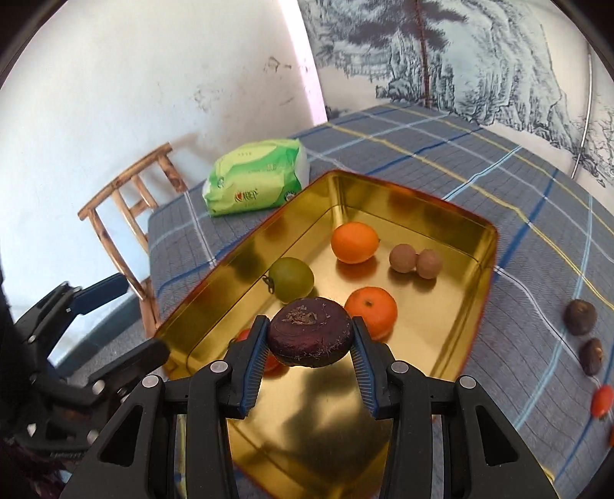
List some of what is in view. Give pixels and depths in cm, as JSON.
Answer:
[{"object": "green tissue pack", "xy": [255, 179], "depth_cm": 25.9}, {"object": "wooden chair", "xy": [131, 215], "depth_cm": 61.4}, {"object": "tin", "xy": [486, 276], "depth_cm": 13.2}]

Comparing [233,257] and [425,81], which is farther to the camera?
[425,81]

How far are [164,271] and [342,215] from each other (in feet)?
0.737

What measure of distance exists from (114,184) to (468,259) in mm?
890

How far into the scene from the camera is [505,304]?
15.0cm

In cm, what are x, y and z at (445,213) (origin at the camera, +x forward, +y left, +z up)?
(17.8, -12.0, 4.1)

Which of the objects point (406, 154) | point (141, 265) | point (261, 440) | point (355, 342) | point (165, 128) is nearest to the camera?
point (355, 342)

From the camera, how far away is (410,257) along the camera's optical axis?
18.1 cm

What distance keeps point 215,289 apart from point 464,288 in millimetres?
210

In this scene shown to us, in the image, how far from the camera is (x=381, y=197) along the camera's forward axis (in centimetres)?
22.0

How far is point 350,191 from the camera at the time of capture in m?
0.240

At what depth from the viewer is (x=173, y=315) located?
0.512 feet

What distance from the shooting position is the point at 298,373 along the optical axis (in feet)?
0.524

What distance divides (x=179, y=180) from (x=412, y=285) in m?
0.741

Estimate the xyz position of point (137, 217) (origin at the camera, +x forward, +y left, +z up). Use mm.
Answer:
(695, 623, 158)

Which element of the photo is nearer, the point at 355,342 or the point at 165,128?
the point at 355,342

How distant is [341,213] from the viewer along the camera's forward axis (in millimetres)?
254

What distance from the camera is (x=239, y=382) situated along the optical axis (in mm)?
71
